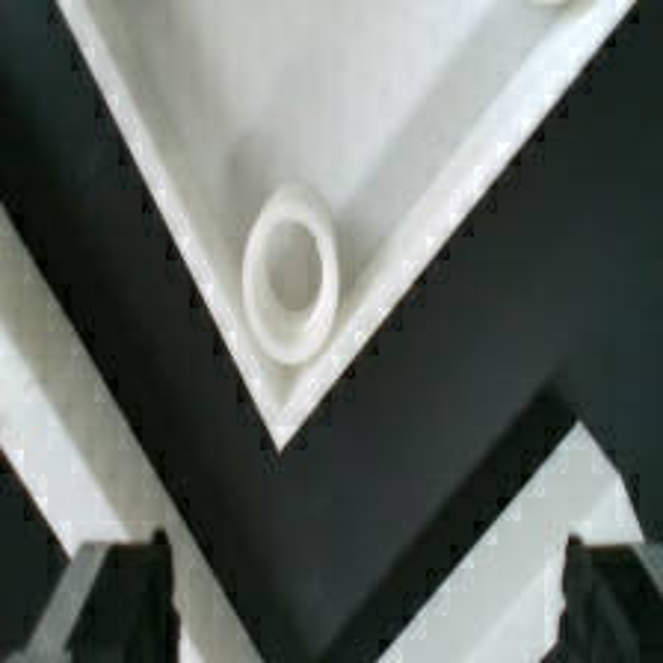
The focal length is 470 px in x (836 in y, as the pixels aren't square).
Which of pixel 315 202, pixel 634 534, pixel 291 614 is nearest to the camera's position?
pixel 315 202

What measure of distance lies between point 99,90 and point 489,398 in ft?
0.533

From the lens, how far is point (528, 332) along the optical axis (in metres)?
0.189

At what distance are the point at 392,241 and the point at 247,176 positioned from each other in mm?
54

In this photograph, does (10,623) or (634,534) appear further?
(10,623)

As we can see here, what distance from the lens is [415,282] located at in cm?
18.4

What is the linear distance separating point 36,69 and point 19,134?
15mm

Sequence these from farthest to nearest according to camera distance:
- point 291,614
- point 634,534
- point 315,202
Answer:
point 291,614
point 634,534
point 315,202

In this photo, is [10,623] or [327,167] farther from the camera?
[10,623]

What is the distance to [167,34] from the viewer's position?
160mm

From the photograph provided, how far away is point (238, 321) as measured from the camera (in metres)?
0.148

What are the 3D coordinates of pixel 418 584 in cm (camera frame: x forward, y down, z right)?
(20.8, 6.4, 3.7)

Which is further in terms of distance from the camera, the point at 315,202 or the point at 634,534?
the point at 634,534

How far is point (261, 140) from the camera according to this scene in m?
0.167

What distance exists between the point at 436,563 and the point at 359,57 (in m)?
0.125

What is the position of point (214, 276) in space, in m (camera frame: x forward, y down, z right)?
(0.145, -0.009, -0.038)

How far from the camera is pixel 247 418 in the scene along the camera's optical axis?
7.49 inches

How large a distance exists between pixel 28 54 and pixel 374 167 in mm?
123

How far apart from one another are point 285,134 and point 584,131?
0.112 m

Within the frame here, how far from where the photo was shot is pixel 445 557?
0.205m

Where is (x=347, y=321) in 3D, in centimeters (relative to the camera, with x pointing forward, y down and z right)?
(15.3, -0.1, 0.4)

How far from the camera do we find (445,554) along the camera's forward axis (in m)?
0.205

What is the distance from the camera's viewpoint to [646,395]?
197 mm
